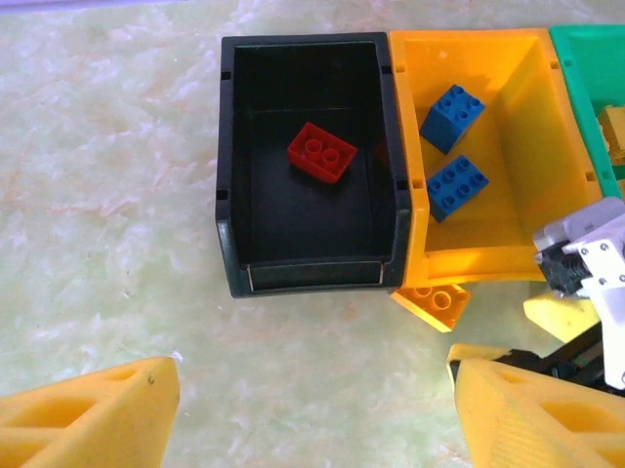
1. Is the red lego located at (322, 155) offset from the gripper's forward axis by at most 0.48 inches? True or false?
False
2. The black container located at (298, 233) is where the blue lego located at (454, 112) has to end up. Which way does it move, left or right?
left
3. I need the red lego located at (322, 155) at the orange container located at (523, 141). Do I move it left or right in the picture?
right
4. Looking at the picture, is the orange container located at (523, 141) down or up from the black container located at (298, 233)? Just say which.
up
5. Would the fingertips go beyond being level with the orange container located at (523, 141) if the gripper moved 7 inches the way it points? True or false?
False
